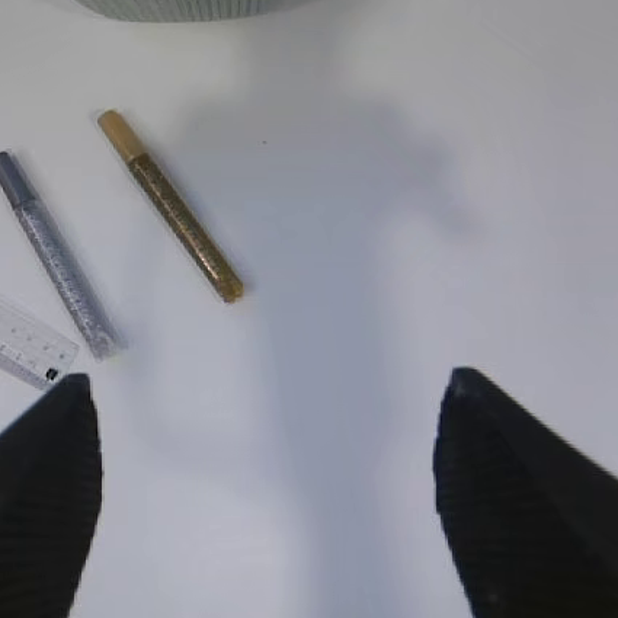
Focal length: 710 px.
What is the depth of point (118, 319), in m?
0.400
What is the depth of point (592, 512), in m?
0.076
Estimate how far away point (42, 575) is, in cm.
9.3
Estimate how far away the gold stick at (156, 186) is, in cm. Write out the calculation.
True span ≈ 13.0 cm
Endpoints: (103, 113), (239, 299)
Apparent span = √((239 - 103)² + (299 - 113)²) = 230 px
Distance from the camera = focal length × true span / apparent span = 710 × 13.0 / 230 = 40.1 cm
